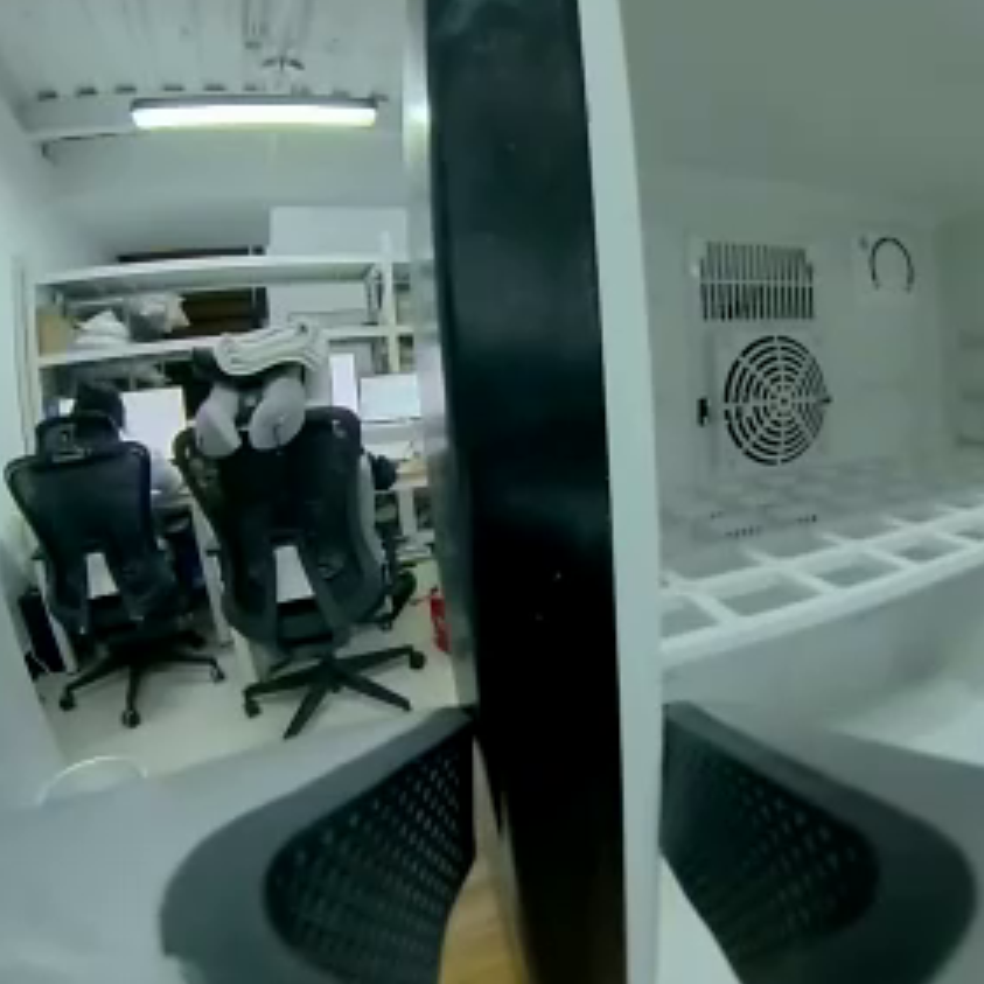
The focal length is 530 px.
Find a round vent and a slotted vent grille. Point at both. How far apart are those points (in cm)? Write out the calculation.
Round vent: pixel (772, 386), depth ≈ 31.0 cm
Slotted vent grille: pixel (747, 281), depth ≈ 31.2 cm
Gap across the image ≈ 6.7 cm
Depth gap = 31.2 - 31.0 = 0.2 cm
Distance = √(gap across the image² + depth gap²) = √(6.7² + 0.2²) = 6.7 cm
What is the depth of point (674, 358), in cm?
30.1
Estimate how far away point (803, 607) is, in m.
0.14
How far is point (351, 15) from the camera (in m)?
2.00
